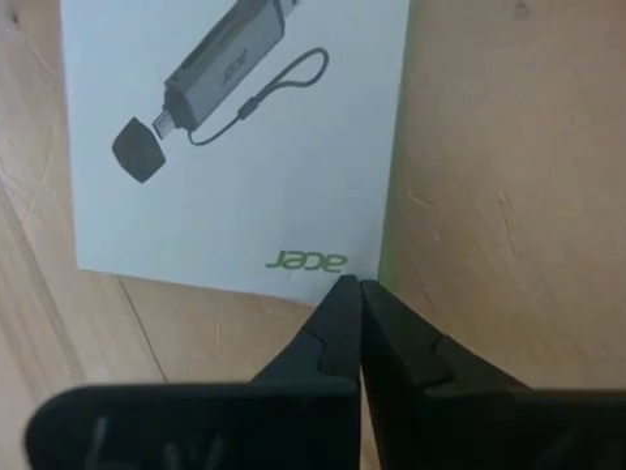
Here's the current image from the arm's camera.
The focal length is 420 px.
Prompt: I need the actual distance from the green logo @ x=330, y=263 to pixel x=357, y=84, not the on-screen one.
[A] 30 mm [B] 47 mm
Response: [B]

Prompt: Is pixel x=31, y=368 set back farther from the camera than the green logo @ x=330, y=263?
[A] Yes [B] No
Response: [A]

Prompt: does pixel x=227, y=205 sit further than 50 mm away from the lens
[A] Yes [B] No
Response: [A]

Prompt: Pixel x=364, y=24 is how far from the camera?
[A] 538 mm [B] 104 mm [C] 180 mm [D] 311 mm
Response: [B]

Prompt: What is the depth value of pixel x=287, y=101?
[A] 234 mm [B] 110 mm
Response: [B]

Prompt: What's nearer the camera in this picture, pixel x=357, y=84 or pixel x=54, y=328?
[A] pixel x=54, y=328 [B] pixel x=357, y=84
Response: [B]

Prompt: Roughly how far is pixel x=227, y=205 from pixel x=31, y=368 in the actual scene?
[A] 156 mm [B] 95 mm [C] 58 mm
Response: [B]

